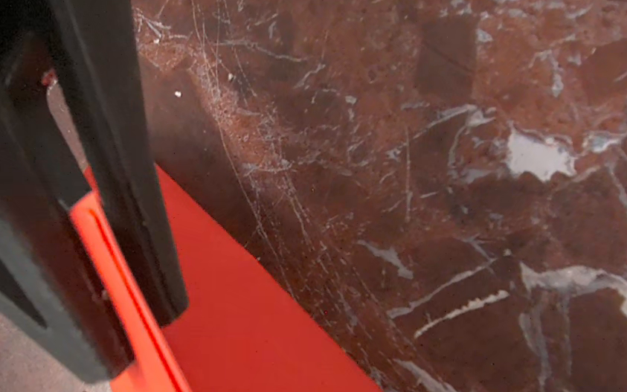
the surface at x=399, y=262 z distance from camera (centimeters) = 19.4
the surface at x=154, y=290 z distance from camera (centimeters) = 9.9
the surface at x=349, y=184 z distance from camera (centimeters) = 20.5
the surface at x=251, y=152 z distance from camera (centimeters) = 21.5
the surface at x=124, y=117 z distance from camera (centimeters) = 9.2
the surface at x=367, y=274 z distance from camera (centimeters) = 19.4
